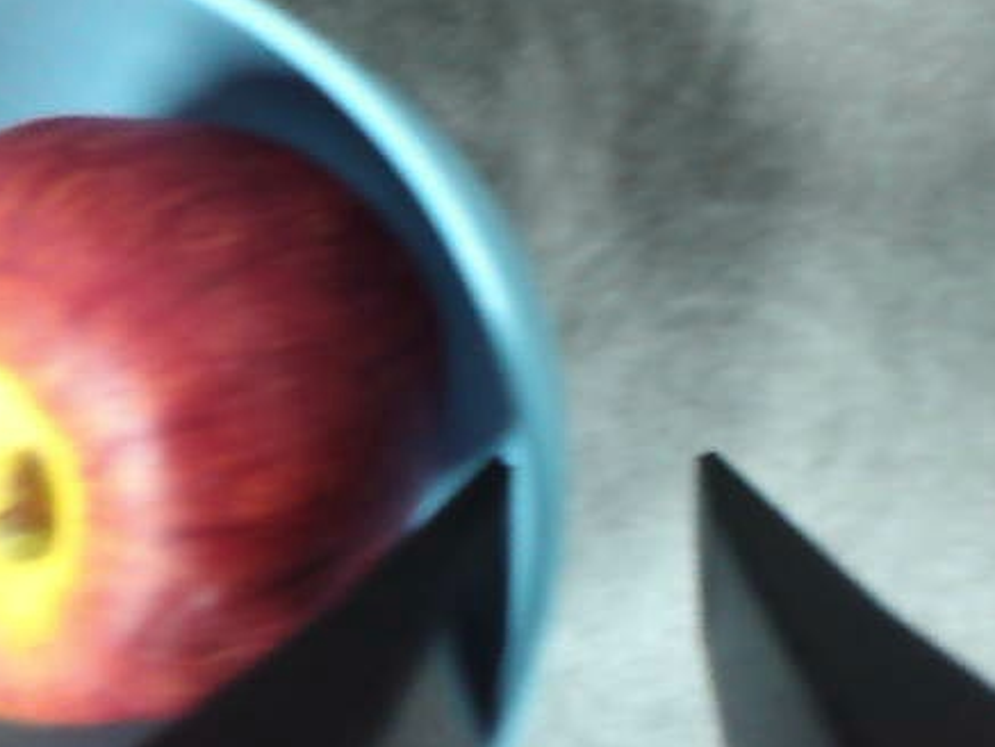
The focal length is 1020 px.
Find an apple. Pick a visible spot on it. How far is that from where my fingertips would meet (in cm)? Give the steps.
Where the fingertips would meet: pixel (609, 489), depth ≈ 12.3 cm
Apple: pixel (151, 347), depth ≈ 10.1 cm
Ahead = object depth − fingertip depth = 10.1 − 12.3 = -2.2 cm
Right of the fingertips ≈ -4.5 cm
Down from the fingertips ≈ -1.9 cm
Distance = √(ahead² + right² + down²) = √((-2.2)² + (-4.5)² + (-1.9)²) = 5.4 cm
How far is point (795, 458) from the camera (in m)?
0.151
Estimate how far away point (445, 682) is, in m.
0.087
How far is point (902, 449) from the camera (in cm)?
14.7
